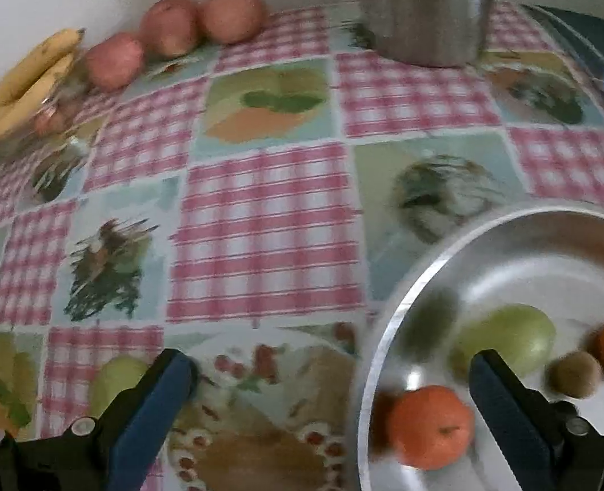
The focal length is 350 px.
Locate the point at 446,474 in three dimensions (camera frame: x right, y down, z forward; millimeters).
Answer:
(71, 116, 138)

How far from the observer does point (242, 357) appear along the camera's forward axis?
0.19 metres

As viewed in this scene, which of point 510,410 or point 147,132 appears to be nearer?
point 510,410

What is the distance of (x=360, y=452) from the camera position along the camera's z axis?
0.13 metres

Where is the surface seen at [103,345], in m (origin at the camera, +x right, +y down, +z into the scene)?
(-0.141, 0.068, 0.211)

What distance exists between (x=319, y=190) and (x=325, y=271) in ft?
0.19

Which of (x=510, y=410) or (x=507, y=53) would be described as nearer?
(x=510, y=410)

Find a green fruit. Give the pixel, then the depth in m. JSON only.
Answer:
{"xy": [506, 339], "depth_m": 0.135}

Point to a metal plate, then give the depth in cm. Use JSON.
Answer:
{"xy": [573, 271], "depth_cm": 16.5}

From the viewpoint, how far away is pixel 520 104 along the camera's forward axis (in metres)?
0.23

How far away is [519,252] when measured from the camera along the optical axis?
0.560 ft

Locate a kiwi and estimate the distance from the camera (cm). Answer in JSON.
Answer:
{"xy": [576, 374], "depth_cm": 12.8}

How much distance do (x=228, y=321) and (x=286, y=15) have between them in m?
0.36

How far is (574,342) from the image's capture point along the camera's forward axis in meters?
0.15

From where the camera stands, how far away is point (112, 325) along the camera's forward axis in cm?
21.6

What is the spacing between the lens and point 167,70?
357 millimetres

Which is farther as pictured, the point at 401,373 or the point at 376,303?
the point at 376,303

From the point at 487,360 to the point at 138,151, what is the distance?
0.31 metres

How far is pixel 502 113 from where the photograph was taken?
0.765ft

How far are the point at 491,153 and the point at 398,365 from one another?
0.17 meters
